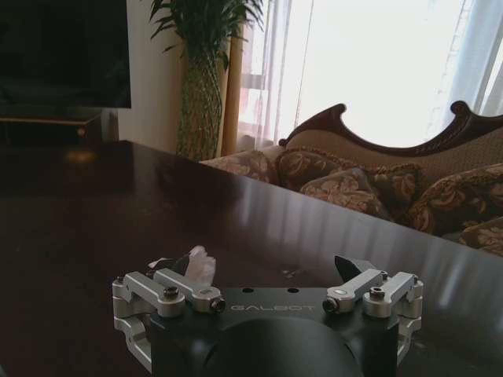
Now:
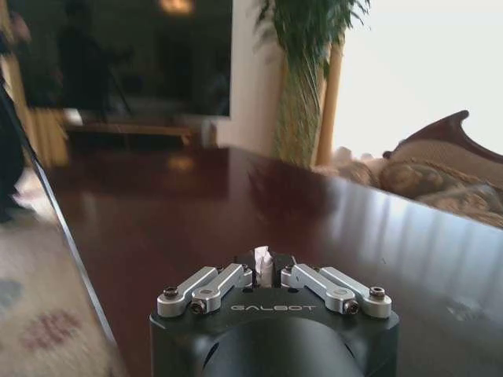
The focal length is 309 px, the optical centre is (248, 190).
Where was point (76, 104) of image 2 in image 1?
out of view
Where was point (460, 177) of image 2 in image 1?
[339, 161]
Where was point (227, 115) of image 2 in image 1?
[128, 104]
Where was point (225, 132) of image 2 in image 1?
[126, 122]
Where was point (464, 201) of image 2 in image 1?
[341, 182]
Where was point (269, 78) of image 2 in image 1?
[170, 66]
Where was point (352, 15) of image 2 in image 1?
[247, 10]
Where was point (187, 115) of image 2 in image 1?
[81, 104]
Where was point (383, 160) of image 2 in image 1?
[279, 148]
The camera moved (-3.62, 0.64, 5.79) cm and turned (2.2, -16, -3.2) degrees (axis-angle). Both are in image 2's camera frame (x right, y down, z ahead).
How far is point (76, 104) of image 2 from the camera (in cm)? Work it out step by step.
Same point in image 1: out of view, so can't triangulate
Depth ~ 227.8 cm
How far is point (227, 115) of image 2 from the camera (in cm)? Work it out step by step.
Same point in image 1: (128, 104)
Lens distortion: small
Without the rotation = (128, 104) rotated by (-2.2, 16, 3.2) degrees = (225, 118)
Shift in y = 118 - 115 = 3 px, too small to triangulate
Depth ~ 237.9 cm
